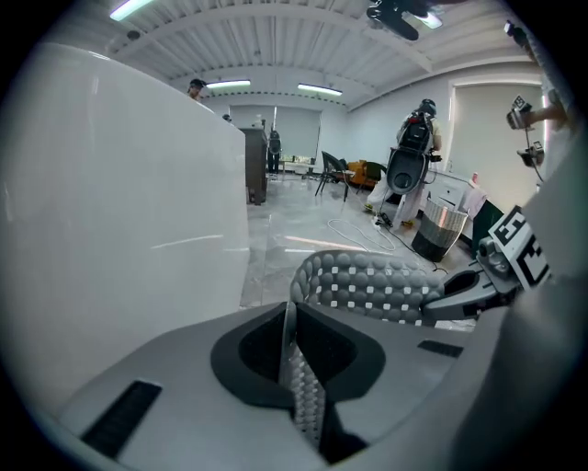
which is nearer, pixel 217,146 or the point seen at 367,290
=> point seen at 367,290
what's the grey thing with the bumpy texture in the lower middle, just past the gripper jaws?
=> it's a grey woven-looking object with a knobbly pattern and small gaps that show white.
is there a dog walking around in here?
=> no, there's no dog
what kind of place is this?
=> it's a big indoor room with white walls, a shiny floor and strip lights on the ceiling.
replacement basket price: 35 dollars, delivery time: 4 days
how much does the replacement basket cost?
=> 35 dollars
